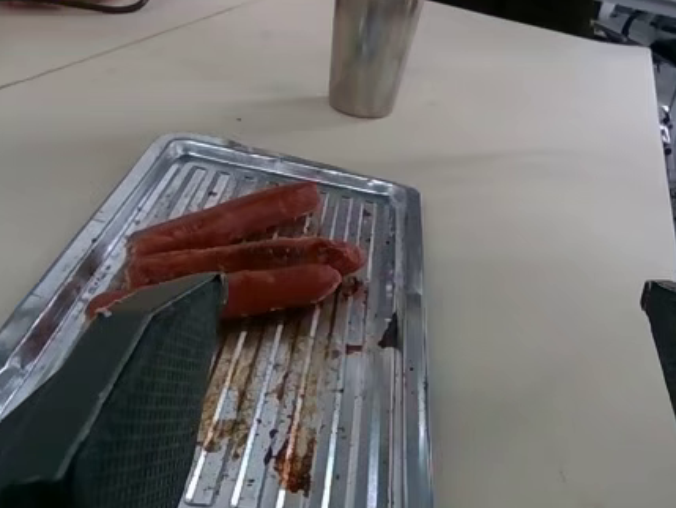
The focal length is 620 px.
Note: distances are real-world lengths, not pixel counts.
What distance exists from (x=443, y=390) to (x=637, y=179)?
10.43 inches

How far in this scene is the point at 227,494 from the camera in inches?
6.61

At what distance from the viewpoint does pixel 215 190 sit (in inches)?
11.85

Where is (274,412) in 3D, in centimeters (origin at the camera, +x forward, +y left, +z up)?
(19.6, 2.0, -5.0)

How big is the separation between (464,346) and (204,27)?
40.7 cm

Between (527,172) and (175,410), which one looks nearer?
(175,410)

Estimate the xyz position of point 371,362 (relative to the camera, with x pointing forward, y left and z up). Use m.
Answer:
(0.216, -0.012, -0.038)

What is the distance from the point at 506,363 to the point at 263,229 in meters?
0.114

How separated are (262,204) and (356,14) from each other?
0.621 ft

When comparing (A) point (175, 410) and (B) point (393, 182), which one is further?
(B) point (393, 182)

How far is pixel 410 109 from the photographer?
0.444m

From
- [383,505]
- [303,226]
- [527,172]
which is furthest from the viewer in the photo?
[527,172]

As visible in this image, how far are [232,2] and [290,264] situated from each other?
0.465 meters

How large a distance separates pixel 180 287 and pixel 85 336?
1.8 centimetres

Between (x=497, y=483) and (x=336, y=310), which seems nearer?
(x=497, y=483)

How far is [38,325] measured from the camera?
0.700 feet

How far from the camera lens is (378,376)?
211 mm

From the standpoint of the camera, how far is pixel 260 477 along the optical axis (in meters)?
0.175

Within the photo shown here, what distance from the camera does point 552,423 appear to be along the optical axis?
20.4 centimetres

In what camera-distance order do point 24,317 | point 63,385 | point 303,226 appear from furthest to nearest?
point 303,226
point 24,317
point 63,385

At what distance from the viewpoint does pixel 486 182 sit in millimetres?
359

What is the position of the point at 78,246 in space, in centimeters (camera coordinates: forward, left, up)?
(25.1, 10.1, 0.3)

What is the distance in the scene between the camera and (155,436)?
74 mm
